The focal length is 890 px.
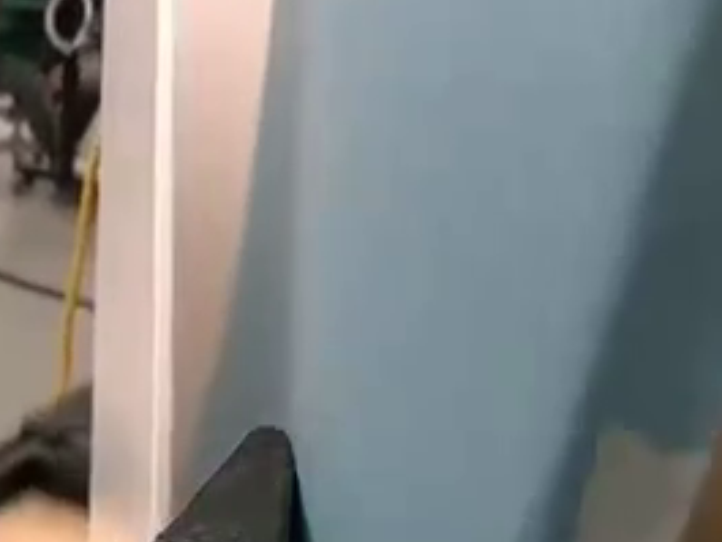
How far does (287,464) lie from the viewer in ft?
0.303

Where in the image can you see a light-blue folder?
(557,202)

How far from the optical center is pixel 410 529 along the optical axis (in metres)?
0.065

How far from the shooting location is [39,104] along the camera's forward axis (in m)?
4.146

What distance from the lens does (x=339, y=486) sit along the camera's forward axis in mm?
78

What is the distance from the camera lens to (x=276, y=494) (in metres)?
0.083

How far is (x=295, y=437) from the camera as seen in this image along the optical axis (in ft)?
0.318

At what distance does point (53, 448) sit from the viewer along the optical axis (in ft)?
1.320
